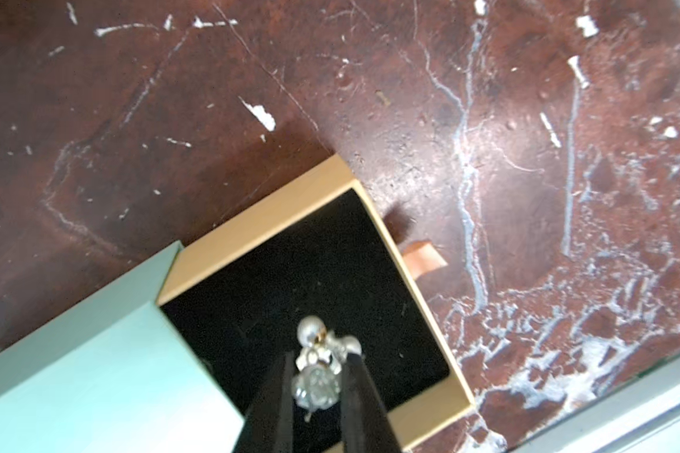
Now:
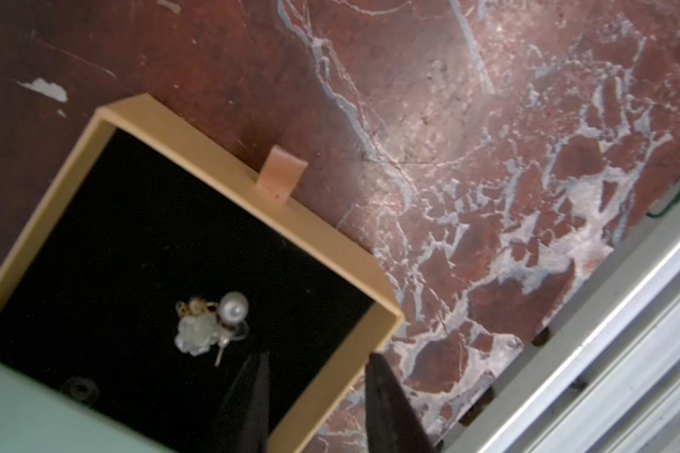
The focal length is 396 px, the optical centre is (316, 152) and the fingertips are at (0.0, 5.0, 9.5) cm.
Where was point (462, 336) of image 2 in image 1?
[467, 424]
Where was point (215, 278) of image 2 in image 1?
[338, 317]
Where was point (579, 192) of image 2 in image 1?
[591, 347]
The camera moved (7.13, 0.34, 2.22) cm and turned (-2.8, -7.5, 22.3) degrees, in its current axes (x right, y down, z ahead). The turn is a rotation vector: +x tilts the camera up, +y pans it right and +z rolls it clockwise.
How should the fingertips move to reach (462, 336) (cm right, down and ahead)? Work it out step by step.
Same point in image 1: (467, 424)
Lens distortion: small
Without the rotation = (467, 424) rotated by (2.8, 7.5, -22.3) degrees = (619, 326)
Shift in x = 619 − 462 = 157 px
Pixels from centre = 619 − 316 = 303 px
Depth = (focal length × move right − pixels from centre × move ahead) ÷ shift = (396 × 7.13 − 303 × 2.22) ÷ 157 = (2823.48 − 672.66) ÷ 157 = 2150.82 ÷ 157 = 13.7 cm
Right of the camera ≈ 5.1 cm
Down from the camera ≈ 6.0 cm
Offset = (right, down, depth) − fingertips = (5.1, 6.0, 13.7) − (0.0, 5.0, 9.5) = (5.1, 1.0, 4.2) cm
Between the fingers? no
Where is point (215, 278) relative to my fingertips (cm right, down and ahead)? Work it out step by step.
Same point in image 1: (338, 317)
Lens distortion: small
Without the rotation = (338, 317) rotated by (2.8, 7.5, -22.3) degrees = (447, 268)
Shift in x = 447 − 215 = 232 px
Pixels from centre = 447 − 316 = 131 px
Depth = (focal length × move right − pixels from centre × move ahead) ÷ shift = (396 × 7.13 − 131 × 2.22) ÷ 232 = (2823.48 − 290.82) ÷ 232 = 2532.66 ÷ 232 = 10.9 cm
Right of the camera ≈ -2.8 cm
Down from the camera ≈ 3.3 cm
Offset = (right, down, depth) − fingertips = (-2.8, 3.3, 10.9) − (0.0, 5.0, 9.5) = (-2.8, -1.7, 1.4) cm
Between the fingers? no
